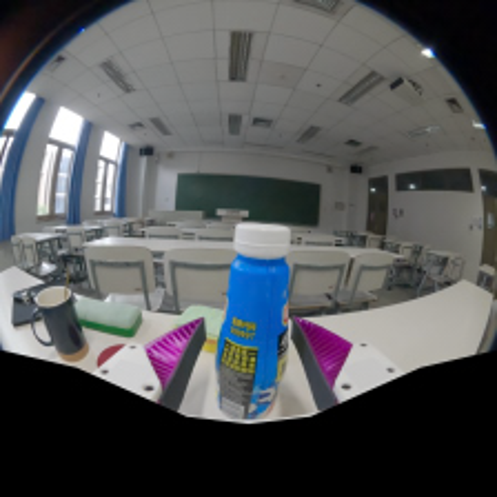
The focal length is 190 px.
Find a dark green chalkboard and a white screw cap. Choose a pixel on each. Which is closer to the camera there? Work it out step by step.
Dark green chalkboard: at (247, 194), depth ≈ 572.5 cm
White screw cap: at (262, 240), depth ≈ 11.7 cm
Comparison: 11.7 < 572.5
Answer: white screw cap
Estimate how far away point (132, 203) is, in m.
5.165
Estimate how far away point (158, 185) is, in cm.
555.6
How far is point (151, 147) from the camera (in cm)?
491.4
